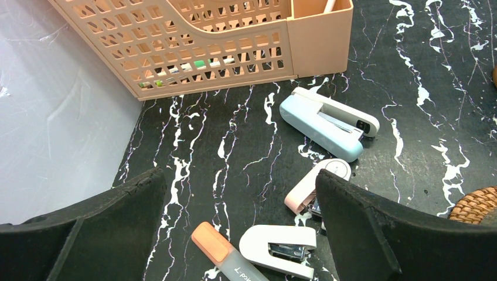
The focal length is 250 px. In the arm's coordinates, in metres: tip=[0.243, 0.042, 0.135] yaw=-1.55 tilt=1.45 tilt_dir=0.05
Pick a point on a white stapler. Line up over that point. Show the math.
White stapler: pixel (269, 242)
Going straight down, the gripper lands at: (272, 226)
Offset right in the image ≈ 0.001 m
Offset up in the image ≈ -0.020 m
Image right, in the arm's axes = (cos(yaw), sin(yaw)) = (cos(-1.55), sin(-1.55)) = (0.021, -1.000)
Image up, in the arm's axes = (-sin(yaw), cos(yaw)) = (1.000, 0.021)
Move = offset right × image right + offset up × image up = 0.001 × (0.021, -1.000) + (-0.020) × (1.000, 0.021) = (-0.020, -0.001) m
Goal = tip + move = (0.243, 0.042) + (-0.020, -0.001) = (0.223, 0.041) m
Length of the move = √((-0.020)² + (-0.001)²) = 0.02002 m
Lined up to begin with (within 0.02 m)? 0.02002 ≥ 0.02, so no
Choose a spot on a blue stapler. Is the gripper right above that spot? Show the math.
Blue stapler: pixel (333, 124)
Going straight down, the gripper lands at: (272, 226)
Offset right in the image ≈ 0.076 m
Offset up in the image ≈ 0.095 m
Image right, in the arm's axes = (cos(yaw), sin(yaw)) = (cos(-1.55), sin(-1.55)) = (0.021, -1.000)
Image up, in the arm's axes = (-sin(yaw), cos(yaw)) = (1.000, 0.021)
Move = offset right × image right + offset up × image up = 0.076 × (0.021, -1.000) + 0.095 × (1.000, 0.021) = (0.097, -0.074) m
Goal = tip + move = (0.243, 0.042) + (0.097, -0.074) = (0.340, -0.032) m
Length of the move = √(0.097² + (-0.074)²) = 0.122 m
Lined up (within 0.02 m)? 0.122 ≥ 0.02, so no
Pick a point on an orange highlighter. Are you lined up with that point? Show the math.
Orange highlighter: pixel (220, 251)
Going straight down, the gripper lands at: (272, 226)
Offset right in the image ≈ -0.048 m
Offset up in the image ≈ -0.024 m
Image right, in the arm's axes = (cos(yaw), sin(yaw)) = (cos(-1.55), sin(-1.55)) = (0.021, -1.000)
Image up, in the arm's axes = (-sin(yaw), cos(yaw)) = (1.000, 0.021)
Move = offset right × image right + offset up × image up = -0.048 × (0.021, -1.000) + (-0.024) × (1.000, 0.021) = (-0.025, 0.047) m
Goal = tip + move = (0.243, 0.042) + (-0.025, 0.047) = (0.218, 0.089) m
Length of the move = √((-0.025)² + 0.047²) = 0.053 m
Lined up (within 0.02 m)? 0.053 ≥ 0.02, so no
